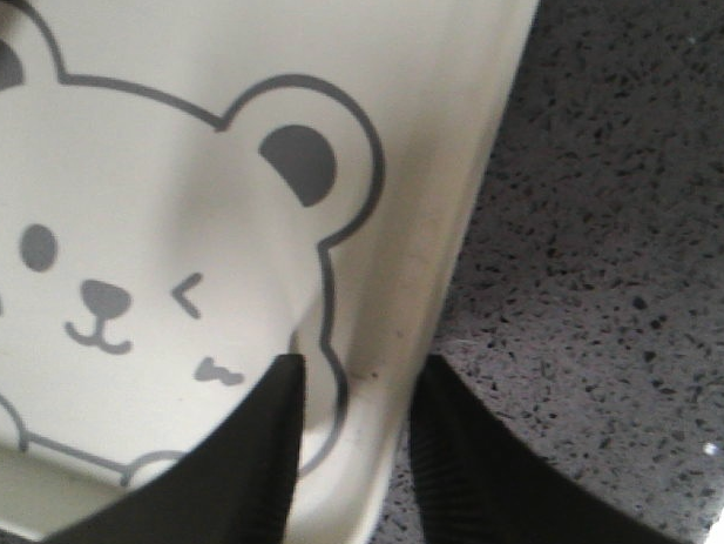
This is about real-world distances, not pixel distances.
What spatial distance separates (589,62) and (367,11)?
4.6 cm

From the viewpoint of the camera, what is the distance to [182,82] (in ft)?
0.43

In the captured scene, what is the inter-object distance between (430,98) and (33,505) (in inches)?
5.43

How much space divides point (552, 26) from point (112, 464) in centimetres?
14.7

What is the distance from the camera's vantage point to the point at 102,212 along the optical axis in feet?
0.48

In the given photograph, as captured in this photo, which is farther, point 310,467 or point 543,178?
point 310,467

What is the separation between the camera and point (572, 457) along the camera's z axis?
0.15 metres

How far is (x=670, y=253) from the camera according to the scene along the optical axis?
13.1 centimetres

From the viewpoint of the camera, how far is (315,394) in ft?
0.48

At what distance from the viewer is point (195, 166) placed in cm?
14.3

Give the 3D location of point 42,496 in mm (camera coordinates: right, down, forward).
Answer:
(-81, 57, 151)

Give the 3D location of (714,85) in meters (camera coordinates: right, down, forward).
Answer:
(0.072, -0.038, 0.119)

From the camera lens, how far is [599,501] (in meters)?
0.07

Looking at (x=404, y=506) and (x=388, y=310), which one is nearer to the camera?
(x=388, y=310)

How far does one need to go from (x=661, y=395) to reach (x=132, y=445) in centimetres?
13.1

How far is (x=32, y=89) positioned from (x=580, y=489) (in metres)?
0.14

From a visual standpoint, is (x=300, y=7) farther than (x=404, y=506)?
No

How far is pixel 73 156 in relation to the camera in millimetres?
141

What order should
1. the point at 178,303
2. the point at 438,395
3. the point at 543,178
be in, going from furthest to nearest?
the point at 178,303
the point at 543,178
the point at 438,395

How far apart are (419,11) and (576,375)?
0.296ft

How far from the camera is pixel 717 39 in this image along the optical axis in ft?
0.38

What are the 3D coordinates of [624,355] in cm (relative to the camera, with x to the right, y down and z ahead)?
(6.1, 1.9, 13.8)

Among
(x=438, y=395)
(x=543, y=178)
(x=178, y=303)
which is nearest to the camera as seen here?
(x=438, y=395)
